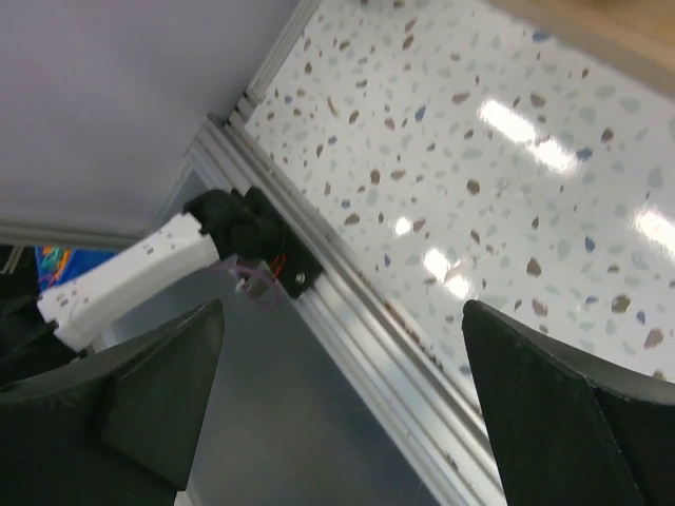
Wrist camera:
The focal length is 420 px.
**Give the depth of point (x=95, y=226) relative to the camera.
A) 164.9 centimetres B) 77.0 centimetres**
B

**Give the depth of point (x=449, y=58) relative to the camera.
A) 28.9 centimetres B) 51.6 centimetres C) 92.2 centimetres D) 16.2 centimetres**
B

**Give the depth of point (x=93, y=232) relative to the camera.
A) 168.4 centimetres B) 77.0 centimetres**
B

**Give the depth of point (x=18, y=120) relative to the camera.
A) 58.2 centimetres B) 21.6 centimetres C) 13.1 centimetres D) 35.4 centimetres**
A

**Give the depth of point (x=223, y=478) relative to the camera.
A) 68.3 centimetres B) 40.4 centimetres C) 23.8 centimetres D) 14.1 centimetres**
A

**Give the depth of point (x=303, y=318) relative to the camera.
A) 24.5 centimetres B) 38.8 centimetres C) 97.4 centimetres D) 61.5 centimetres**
D

